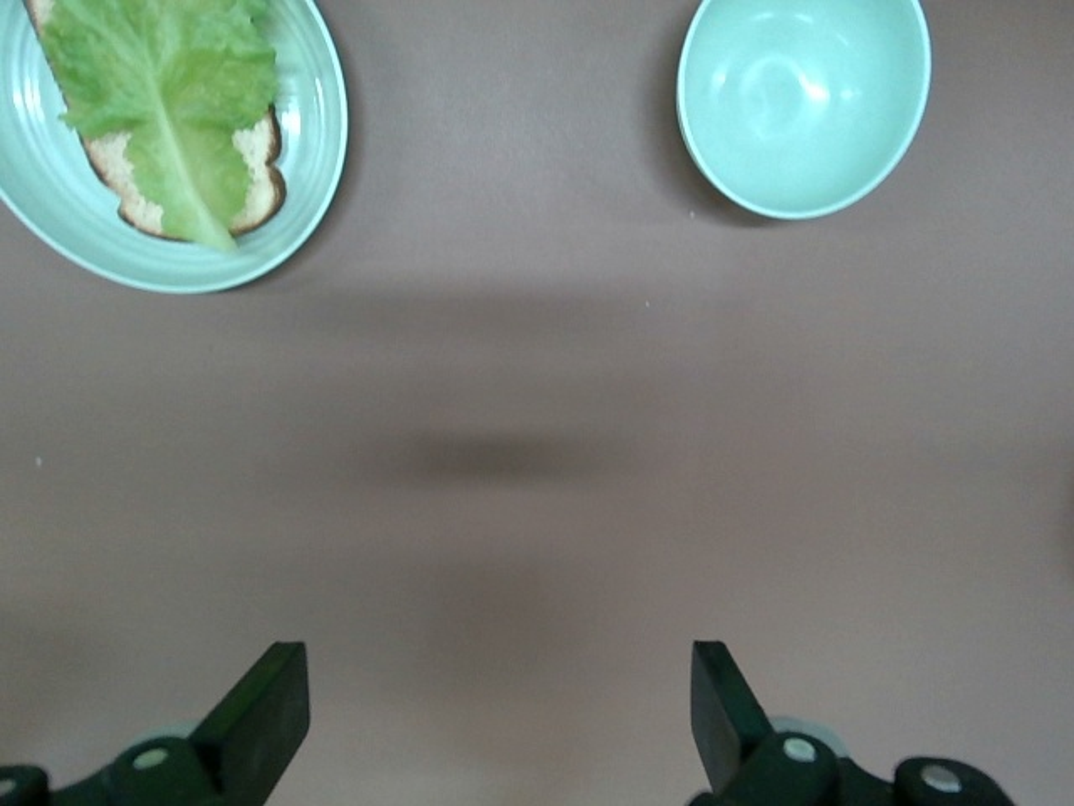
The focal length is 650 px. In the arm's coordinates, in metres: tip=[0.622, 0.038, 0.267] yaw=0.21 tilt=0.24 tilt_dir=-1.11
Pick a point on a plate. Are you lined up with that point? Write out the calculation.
Plate: pixel (51, 185)
Going straight down, the gripper lands at: (499, 373)
Gap right in the picture ~ -0.245 m
Gap up in the picture ~ 0.121 m
Picture right, in the arm's axes = (cos(yaw), sin(yaw)) = (cos(0.21), sin(0.21)) = (0.978, 0.208)
Picture up, in the arm's axes = (-sin(yaw), cos(yaw)) = (-0.208, 0.978)
Move = gap right * picture right + gap up * picture up = -0.245 * (0.978, 0.208) + 0.121 * (-0.208, 0.978) = (-0.265, 0.067) m
Target = tip + move = (0.622, 0.038) + (-0.265, 0.067) = (0.357, 0.105) m
Length of the move = sqrt((-0.265)**2 + 0.067**2) = 0.273 m
Lined up (within 0.02 m)? 0.273 >= 0.02, so no
